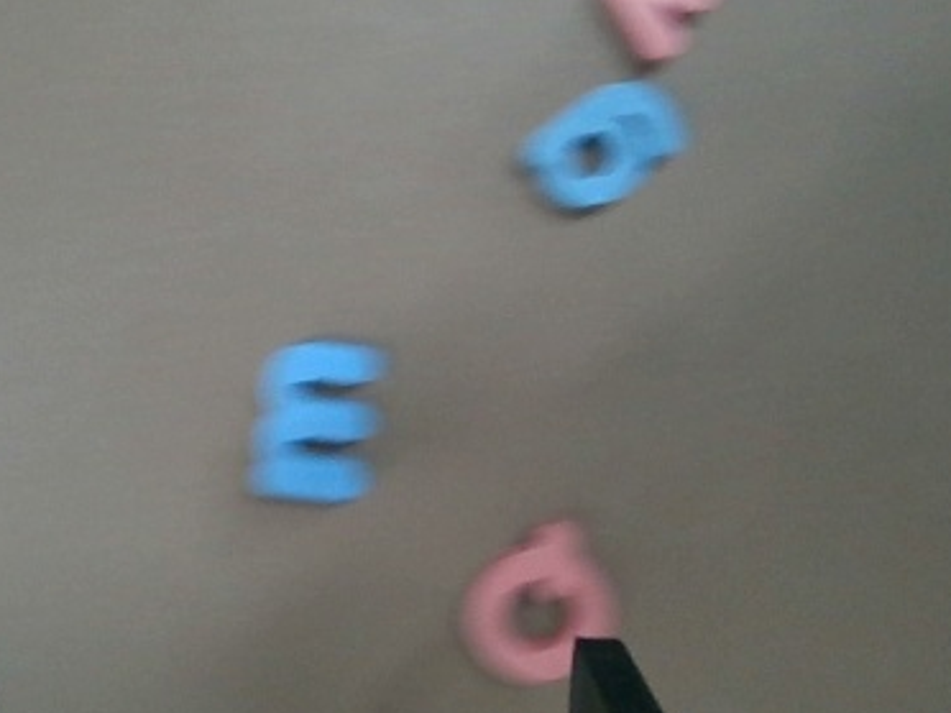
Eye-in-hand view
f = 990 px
Input: If the gripper was sweeping rightward in the camera view to line up with the pink letter near (535, 599) and stopped now, which describes its error, overshot or stopped short?
Output: stopped short
Input: In a swap of the pink letter near (535, 599) and the blue letter near (320, 422), is the pink letter near (535, 599)'s trip across the image toward the right or left?
Output: left
Input: If you crop this photo from the bottom edge upward, is the pink letter near (535, 599) the last of the two to be cut away, compared with the blue letter near (320, 422)?
Output: no
